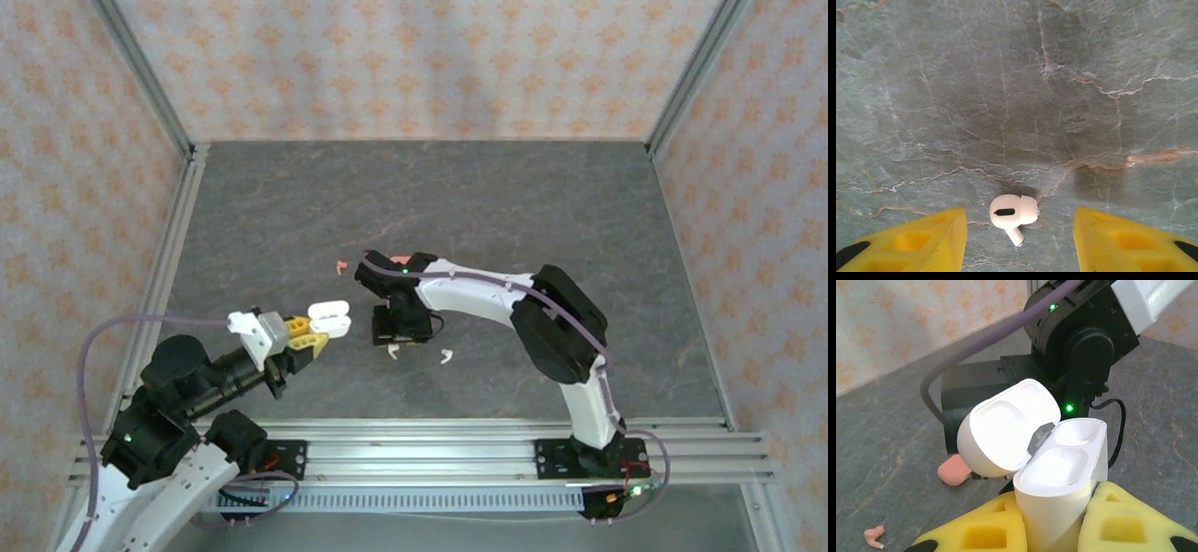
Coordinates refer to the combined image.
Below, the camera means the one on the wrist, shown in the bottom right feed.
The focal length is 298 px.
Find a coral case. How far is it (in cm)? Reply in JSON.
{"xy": [953, 471], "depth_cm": 43.5}
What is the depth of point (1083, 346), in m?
0.188
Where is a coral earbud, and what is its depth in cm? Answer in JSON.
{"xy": [875, 536], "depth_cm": 36.5}
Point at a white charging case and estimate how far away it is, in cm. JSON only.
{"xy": [1061, 475], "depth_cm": 8.2}
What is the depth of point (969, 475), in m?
0.446
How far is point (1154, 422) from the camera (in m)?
0.531
